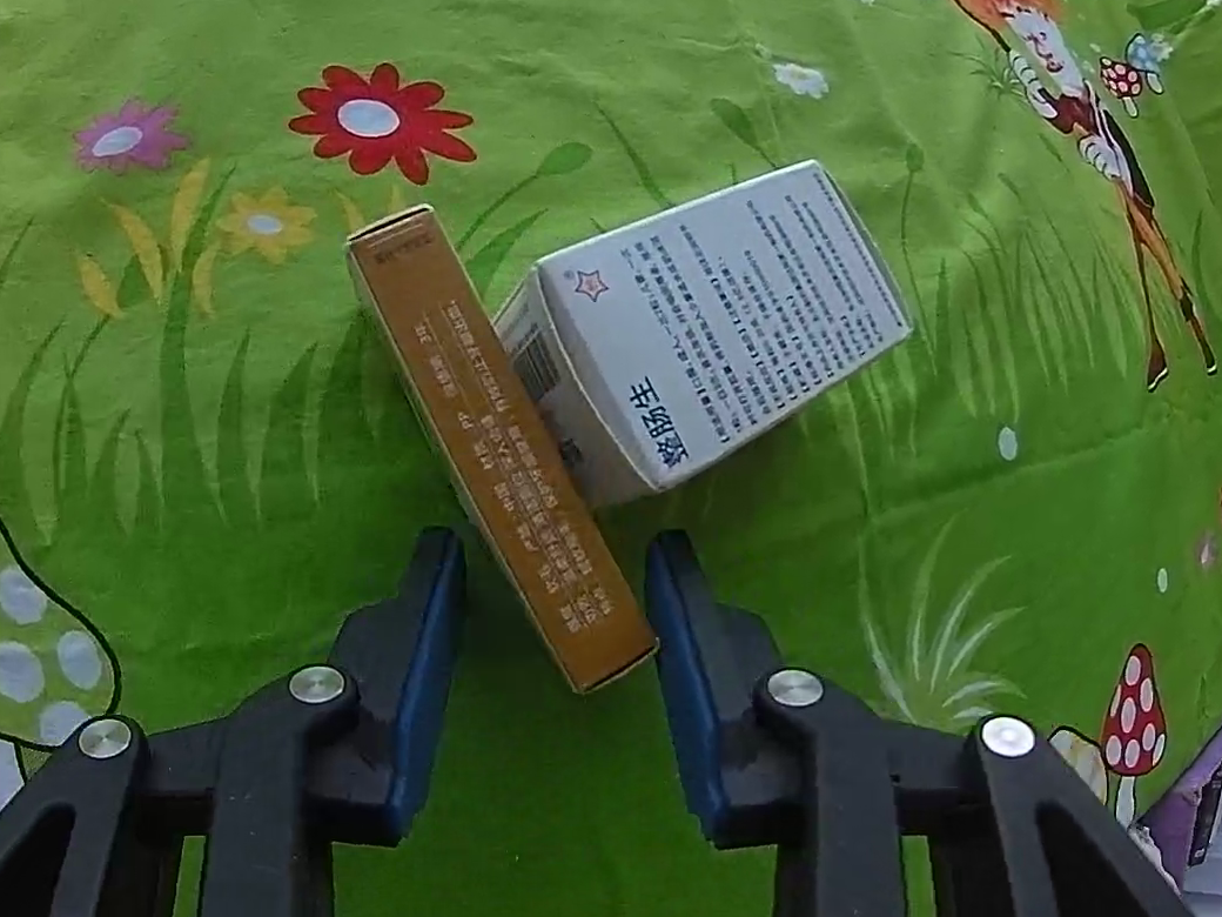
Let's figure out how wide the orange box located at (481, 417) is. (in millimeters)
15 mm
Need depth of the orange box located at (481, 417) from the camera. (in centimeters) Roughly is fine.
11 cm
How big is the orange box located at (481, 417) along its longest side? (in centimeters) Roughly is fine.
8 cm
